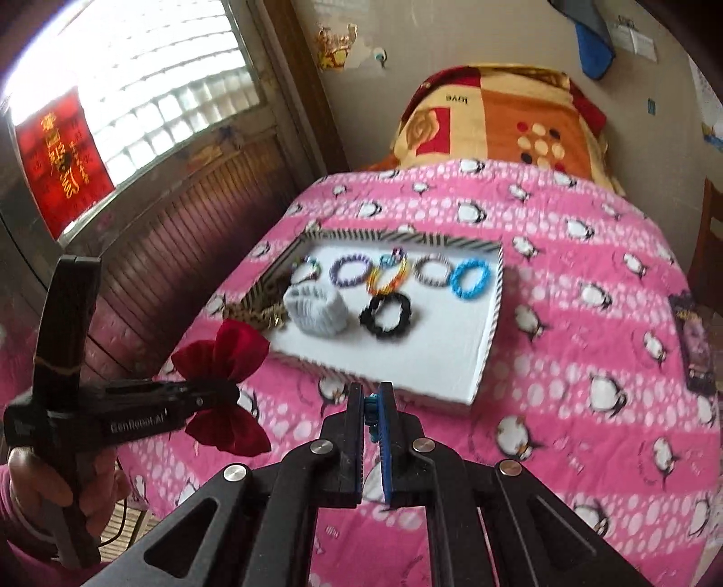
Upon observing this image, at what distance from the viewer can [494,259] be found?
1.113 ft

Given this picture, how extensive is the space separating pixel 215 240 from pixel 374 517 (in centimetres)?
64.4

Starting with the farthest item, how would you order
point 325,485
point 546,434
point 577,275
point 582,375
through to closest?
point 577,275 → point 582,375 → point 546,434 → point 325,485

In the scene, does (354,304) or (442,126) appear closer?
(354,304)

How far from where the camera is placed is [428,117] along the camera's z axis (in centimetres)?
52.8

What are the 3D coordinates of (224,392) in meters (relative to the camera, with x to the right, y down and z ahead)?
(-0.104, 0.054, 0.185)

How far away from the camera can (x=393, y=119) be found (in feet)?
2.27

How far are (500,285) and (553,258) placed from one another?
5.66 inches

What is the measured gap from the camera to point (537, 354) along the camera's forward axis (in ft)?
0.83

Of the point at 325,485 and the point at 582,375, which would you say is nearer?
the point at 325,485

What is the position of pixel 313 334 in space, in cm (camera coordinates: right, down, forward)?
(-6.3, 1.8, 34.5)

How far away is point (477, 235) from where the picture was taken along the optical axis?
1.298ft

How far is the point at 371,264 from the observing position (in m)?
0.40

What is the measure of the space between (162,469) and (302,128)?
0.92 m

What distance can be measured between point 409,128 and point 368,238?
40.4 cm

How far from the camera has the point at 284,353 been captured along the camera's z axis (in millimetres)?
295

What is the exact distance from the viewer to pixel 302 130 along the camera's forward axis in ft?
2.33
